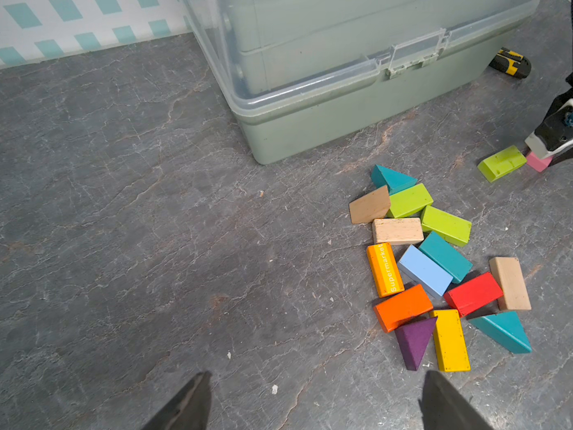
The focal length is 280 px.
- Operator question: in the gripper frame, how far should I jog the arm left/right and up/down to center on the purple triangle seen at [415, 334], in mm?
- The in-plane displacement from the gripper axis to the purple triangle seen at [415, 334] amounts to 103 mm to the right and 125 mm down.
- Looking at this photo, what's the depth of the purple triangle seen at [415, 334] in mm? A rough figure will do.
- Close to 285 mm.
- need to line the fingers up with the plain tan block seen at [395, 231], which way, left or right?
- I'm going with right.
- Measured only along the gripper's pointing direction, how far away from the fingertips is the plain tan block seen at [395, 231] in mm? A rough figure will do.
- About 247 mm along the axis.
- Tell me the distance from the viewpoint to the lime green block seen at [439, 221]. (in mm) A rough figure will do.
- About 351 mm from the camera.
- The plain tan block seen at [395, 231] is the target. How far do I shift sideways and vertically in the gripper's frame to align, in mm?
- The in-plane displacement from the gripper axis to the plain tan block seen at [395, 231] amounts to 100 mm to the right and 61 mm down.
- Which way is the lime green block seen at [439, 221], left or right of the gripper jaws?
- Right for the lime green block seen at [439, 221].
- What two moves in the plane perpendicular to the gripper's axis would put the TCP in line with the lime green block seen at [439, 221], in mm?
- Shift 159 mm to the right and 54 mm down.
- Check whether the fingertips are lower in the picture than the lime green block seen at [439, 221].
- Yes.
